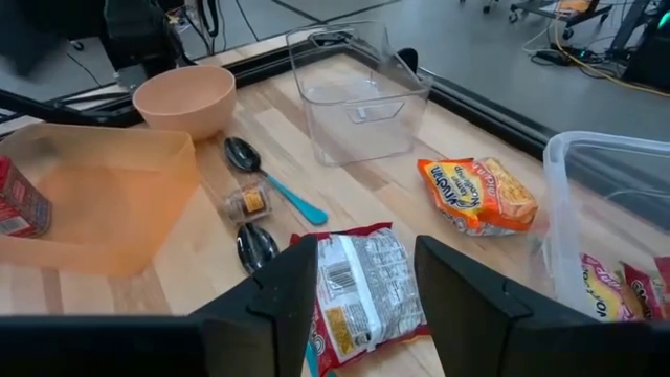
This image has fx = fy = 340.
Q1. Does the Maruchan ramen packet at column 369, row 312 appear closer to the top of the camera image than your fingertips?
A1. No.

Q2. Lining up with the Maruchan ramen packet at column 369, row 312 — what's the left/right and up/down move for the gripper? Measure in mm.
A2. 19 mm to the right / 144 mm down.

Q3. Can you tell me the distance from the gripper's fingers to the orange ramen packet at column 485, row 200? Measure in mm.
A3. Roughly 296 mm.

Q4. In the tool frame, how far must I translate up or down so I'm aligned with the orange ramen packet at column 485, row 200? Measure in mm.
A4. 82 mm down.

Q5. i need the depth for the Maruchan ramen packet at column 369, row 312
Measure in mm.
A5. Roughly 290 mm.

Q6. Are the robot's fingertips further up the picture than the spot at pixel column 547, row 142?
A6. No.

